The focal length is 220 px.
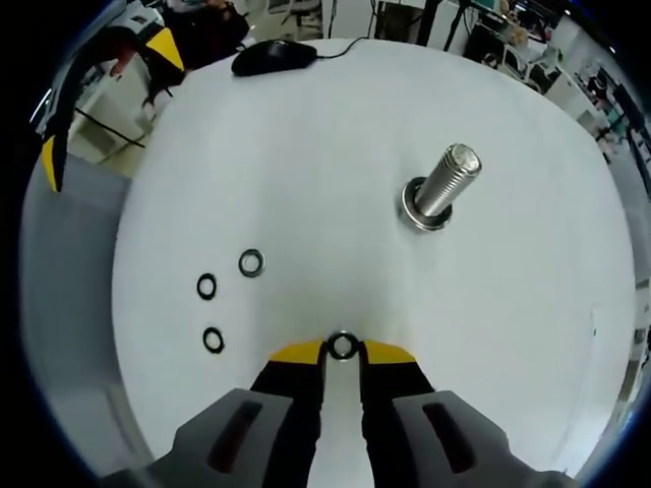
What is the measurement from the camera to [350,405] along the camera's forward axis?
0.363 feet

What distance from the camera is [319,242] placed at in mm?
136

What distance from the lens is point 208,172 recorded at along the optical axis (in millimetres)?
153

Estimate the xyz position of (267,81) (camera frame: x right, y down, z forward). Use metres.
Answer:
(-0.075, -0.188, 0.182)

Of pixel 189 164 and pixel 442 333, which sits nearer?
pixel 442 333

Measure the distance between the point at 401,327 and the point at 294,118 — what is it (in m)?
0.185

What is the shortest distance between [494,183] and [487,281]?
0.090m

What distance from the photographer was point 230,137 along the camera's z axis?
0.161m

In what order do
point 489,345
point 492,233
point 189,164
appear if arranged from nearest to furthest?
point 489,345, point 492,233, point 189,164

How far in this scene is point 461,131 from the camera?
0.161 m

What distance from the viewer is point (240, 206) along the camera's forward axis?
14.4cm

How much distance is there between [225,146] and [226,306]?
13.4 centimetres

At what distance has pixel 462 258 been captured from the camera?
0.433 feet

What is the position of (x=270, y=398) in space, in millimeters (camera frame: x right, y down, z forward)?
(-22, 53, 61)

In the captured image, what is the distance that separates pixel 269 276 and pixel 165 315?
9.7 cm

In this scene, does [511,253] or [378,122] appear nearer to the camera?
[511,253]

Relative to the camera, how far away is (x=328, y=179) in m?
0.147

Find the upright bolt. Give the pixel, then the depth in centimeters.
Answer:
(437, 187), 9.6 centimeters
